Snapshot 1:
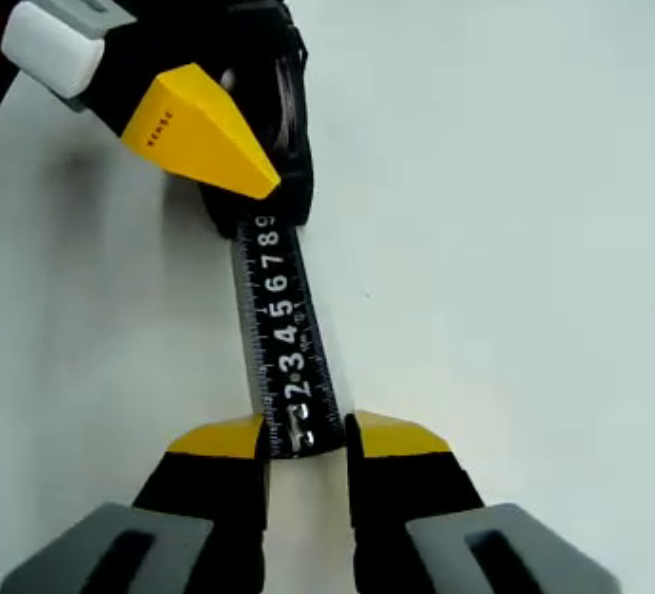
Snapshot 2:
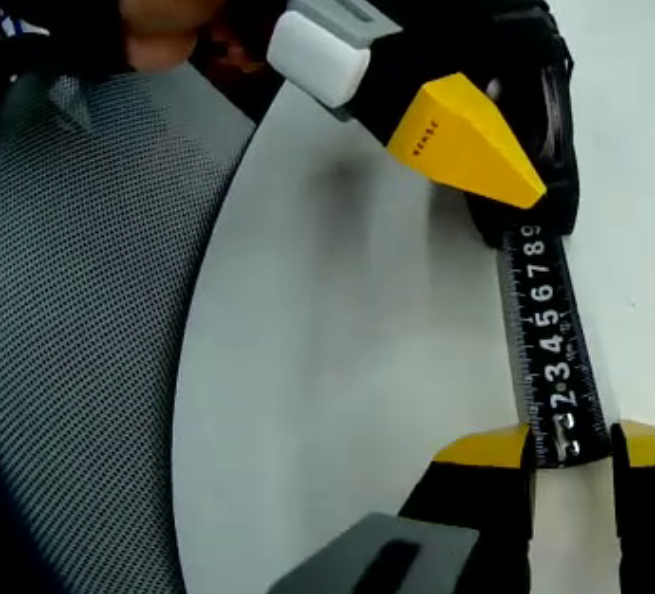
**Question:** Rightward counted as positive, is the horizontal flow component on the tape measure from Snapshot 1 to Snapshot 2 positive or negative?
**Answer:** Positive

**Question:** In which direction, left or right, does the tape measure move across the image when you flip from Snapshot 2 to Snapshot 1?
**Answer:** Left

